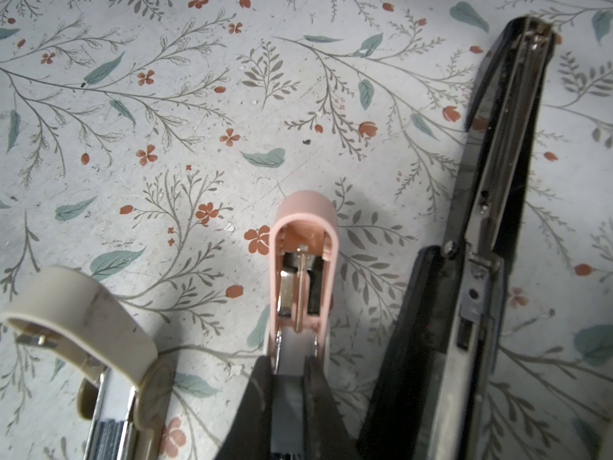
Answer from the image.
How do the black stapler at [491, 239] and the beige stapler at [93, 330] compare, which is closer to the camera? Answer: Looks like the beige stapler.
Measure how much further back the surface at [437, 381] is relative to the surface at [108, 312]. (in cm) Answer: Roughly 2.3 centimetres.
If I'm looking through this camera, how far away is the surface at [322, 98]? (in cm) Answer: Around 17.3 centimetres.
